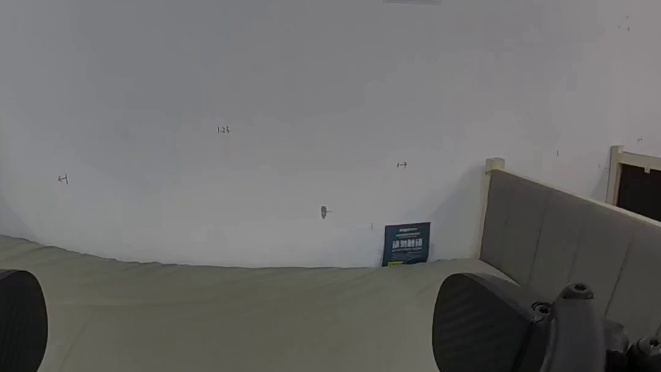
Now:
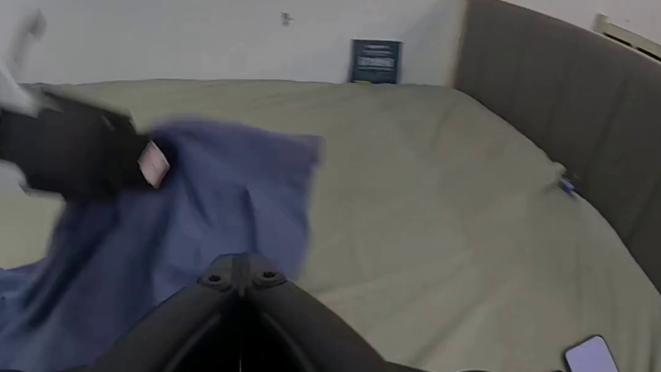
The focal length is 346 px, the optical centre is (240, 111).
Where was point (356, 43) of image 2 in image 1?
[388, 229]
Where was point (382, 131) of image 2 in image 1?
[415, 319]
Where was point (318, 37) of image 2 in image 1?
[354, 226]
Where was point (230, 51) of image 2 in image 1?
[272, 241]
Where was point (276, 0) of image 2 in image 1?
[315, 195]
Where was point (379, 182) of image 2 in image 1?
out of view
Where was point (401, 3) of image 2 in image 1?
[428, 186]
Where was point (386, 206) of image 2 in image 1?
out of view
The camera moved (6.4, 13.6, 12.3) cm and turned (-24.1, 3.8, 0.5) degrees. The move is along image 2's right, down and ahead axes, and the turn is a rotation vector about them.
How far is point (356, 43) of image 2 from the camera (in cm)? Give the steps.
In image 1: (388, 229)
Lens distortion: too large to triangulate
Depth ≈ 107.5 cm
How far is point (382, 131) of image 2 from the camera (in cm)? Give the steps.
In image 1: (415, 319)
Lens distortion: too large to triangulate
Depth ≈ 73.0 cm
